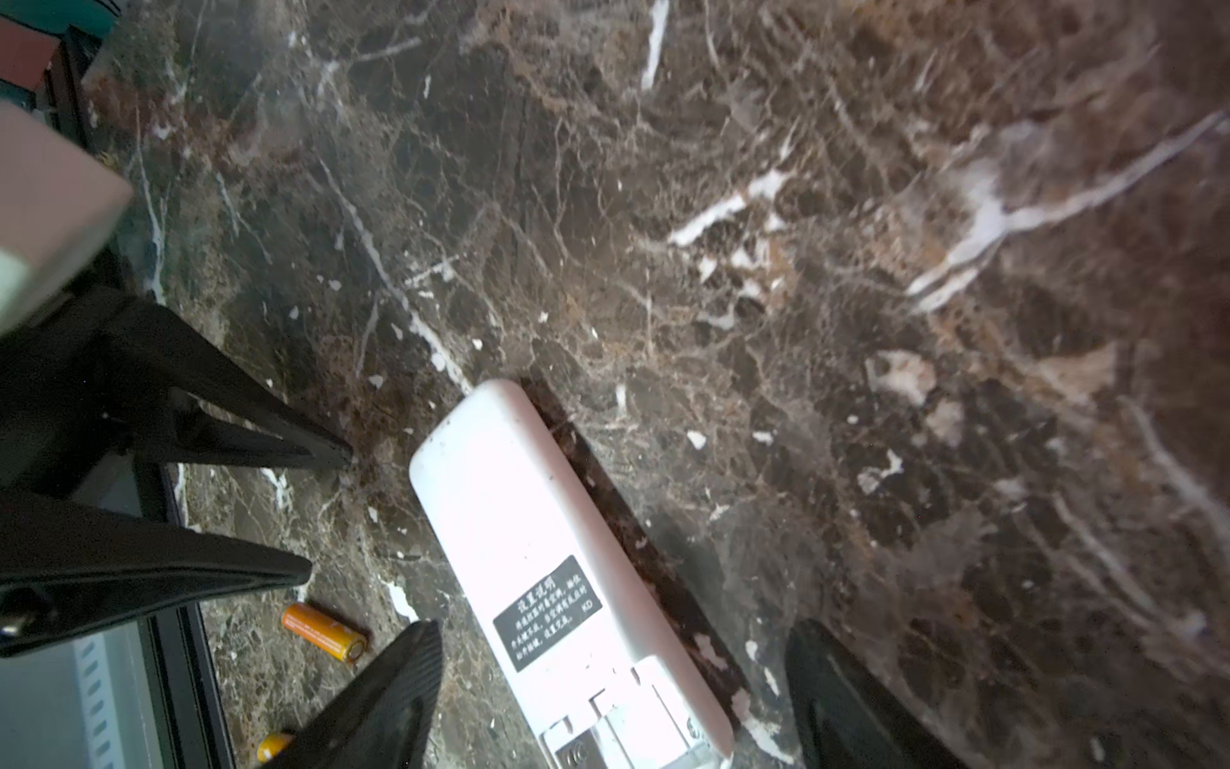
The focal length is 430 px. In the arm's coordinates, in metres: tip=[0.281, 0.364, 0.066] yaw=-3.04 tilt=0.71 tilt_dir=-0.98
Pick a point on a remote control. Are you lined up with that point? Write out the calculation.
Remote control: pixel (532, 532)
Going straight down, the gripper lands at: (655, 594)
Error right in the picture ≈ -0.037 m
Error up in the picture ≈ 0.017 m
Picture right, in the arm's axes = (cos(yaw), sin(yaw)) = (cos(-3.04), sin(-3.04)) = (-0.995, -0.101)
Picture up, in the arm's axes = (-sin(yaw), cos(yaw)) = (0.101, -0.995)
Move = error right × picture right + error up × picture up = -0.037 × (-0.995, -0.101) + 0.017 × (0.101, -0.995) = (0.039, -0.013) m
Goal = tip + move = (0.281, 0.364) + (0.039, -0.013) = (0.320, 0.351) m
Length of the move = √(0.039² + (-0.013)²) = 0.041 m
Lined up (within 0.02 m)? 0.041 ≥ 0.02, so no
